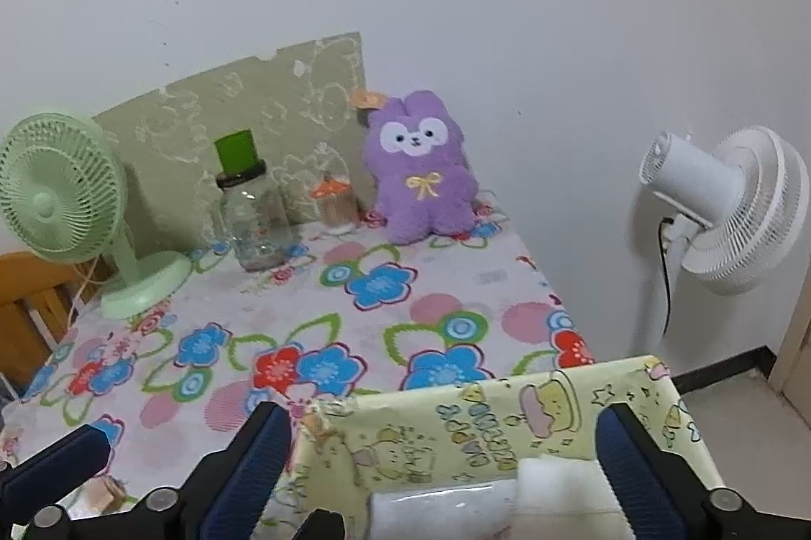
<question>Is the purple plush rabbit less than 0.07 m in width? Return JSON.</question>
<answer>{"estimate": false}</answer>
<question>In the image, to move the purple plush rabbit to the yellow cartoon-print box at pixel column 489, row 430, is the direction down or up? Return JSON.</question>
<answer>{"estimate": "down"}</answer>
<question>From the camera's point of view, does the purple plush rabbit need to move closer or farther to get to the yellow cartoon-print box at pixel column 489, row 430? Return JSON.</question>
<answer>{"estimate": "closer"}</answer>
